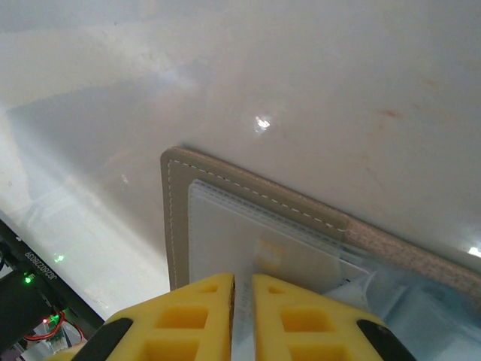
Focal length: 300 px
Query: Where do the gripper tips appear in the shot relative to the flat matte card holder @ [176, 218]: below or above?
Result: The gripper tips appear below the flat matte card holder @ [176, 218] in the shot.
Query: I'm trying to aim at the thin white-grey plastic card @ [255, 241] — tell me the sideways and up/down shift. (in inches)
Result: Correction is 0.2 inches right and 0.6 inches up.
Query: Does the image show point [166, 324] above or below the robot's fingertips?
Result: In the image, point [166, 324] is below the robot's fingertips.
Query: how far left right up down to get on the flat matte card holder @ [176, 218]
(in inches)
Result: Go 1.0 inches left and 0.3 inches up.
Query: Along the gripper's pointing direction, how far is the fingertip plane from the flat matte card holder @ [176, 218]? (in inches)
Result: Roughly 1.0 inches ahead of the tips.
